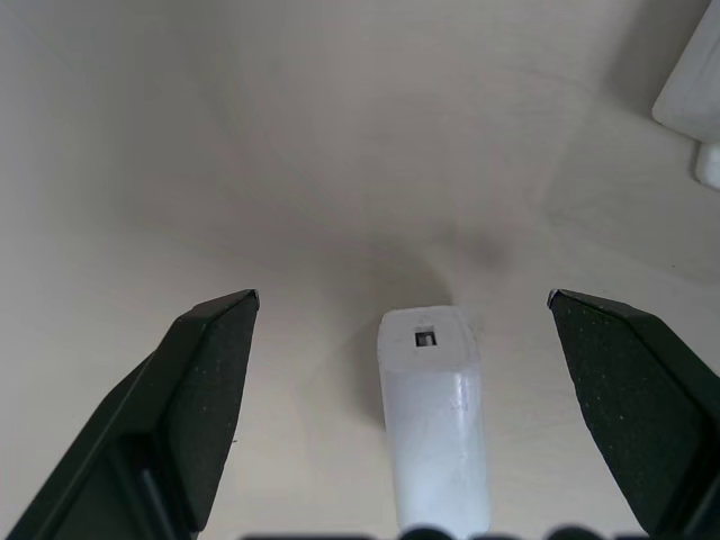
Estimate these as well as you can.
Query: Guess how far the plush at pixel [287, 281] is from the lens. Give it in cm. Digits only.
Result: Plush not found
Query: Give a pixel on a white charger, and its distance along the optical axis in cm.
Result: [433, 422], 10.3 cm
